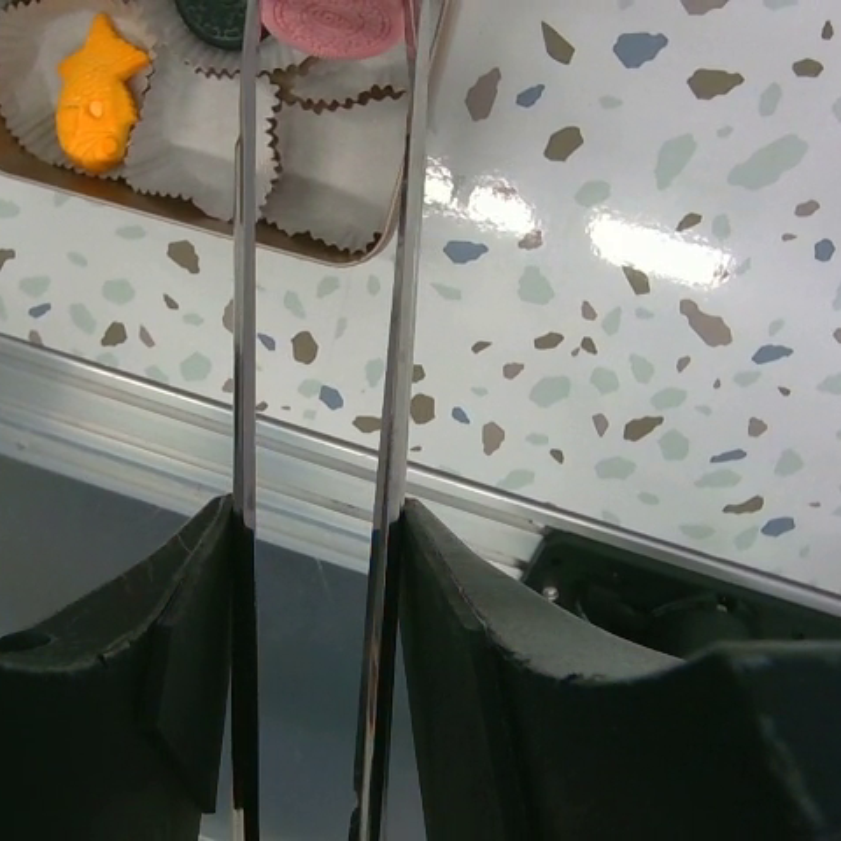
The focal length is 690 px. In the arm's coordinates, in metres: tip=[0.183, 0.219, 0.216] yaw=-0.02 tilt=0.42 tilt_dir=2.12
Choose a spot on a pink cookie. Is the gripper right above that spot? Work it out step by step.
Pink cookie: pixel (319, 27)
Where the gripper would land: (424, 253)
Gap right in the image ≈ -0.026 m
Gap up in the image ≈ 0.093 m
Image right, in the arm's axes = (cos(yaw), sin(yaw)) = (cos(-0.02), sin(-0.02)) = (1.000, -0.020)
Image up, in the arm's axes = (-sin(yaw), cos(yaw)) = (0.020, 1.000)
Move = gap right × image right + gap up × image up = -0.026 × (1.000, -0.020) + 0.093 × (0.020, 1.000) = (-0.024, 0.094) m
Goal = tip + move = (0.183, 0.219) + (-0.024, 0.094) = (0.159, 0.313) m
Length of the move = √((-0.024)² + 0.094²) = 0.097 m
Lined up (within 0.02 m)? 0.097 ≥ 0.02, so no
